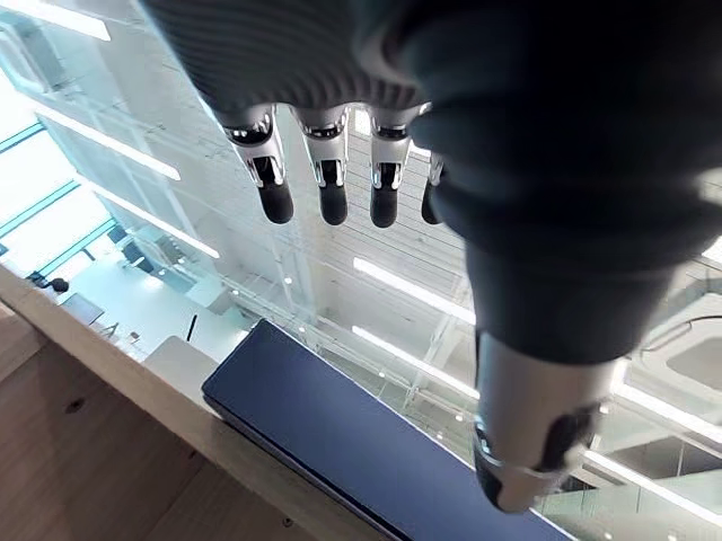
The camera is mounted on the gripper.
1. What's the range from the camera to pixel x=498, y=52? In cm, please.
roughly 4.2 centimeters
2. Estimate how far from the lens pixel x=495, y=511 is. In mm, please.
roughly 185 millimeters
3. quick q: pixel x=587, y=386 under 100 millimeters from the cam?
yes
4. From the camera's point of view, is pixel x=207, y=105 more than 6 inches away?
no
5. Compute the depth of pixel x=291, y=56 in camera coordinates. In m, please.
roughly 0.065 meters
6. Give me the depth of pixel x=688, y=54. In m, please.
roughly 0.035 meters
